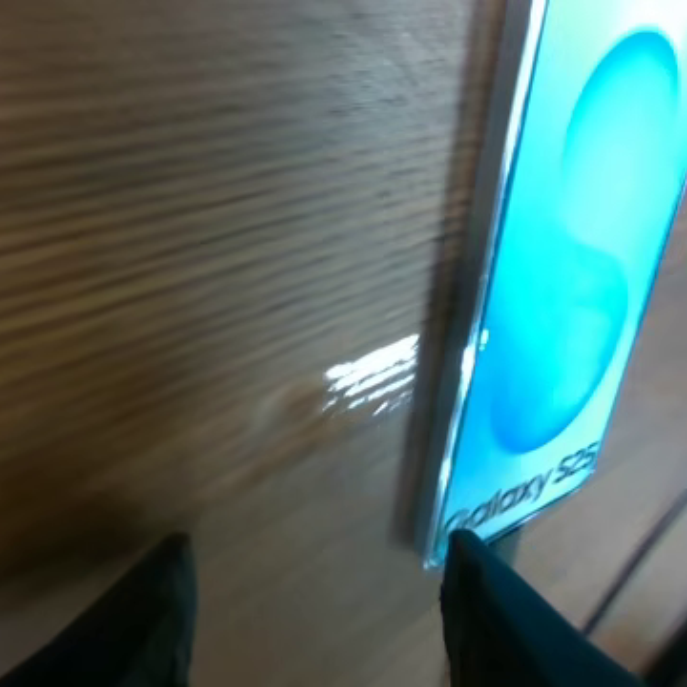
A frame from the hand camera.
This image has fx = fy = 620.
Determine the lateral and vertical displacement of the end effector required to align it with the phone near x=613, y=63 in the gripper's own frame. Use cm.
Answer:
Right 5.3 centimeters, up 6.9 centimeters
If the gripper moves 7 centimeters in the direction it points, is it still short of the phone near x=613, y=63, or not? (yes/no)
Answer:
No
